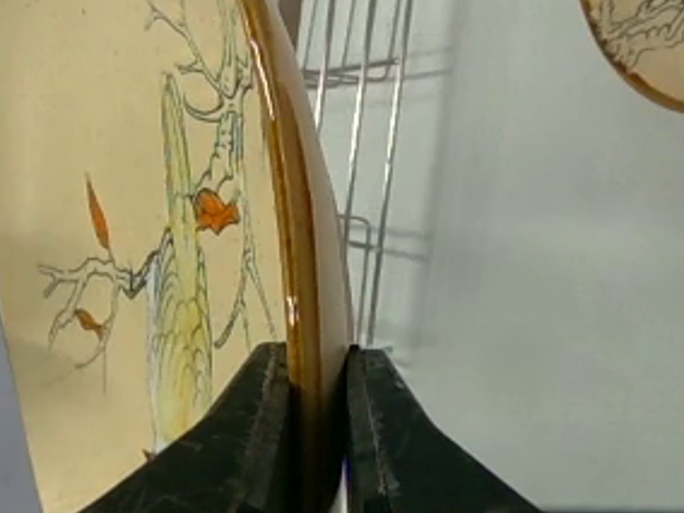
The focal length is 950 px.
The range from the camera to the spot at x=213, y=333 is 0.195 m.
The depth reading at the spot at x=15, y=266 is 0.279 m.
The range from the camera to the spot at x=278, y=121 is 0.129 m.
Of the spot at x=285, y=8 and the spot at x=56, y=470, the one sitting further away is the spot at x=285, y=8.
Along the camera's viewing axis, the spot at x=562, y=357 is 0.437 m out.
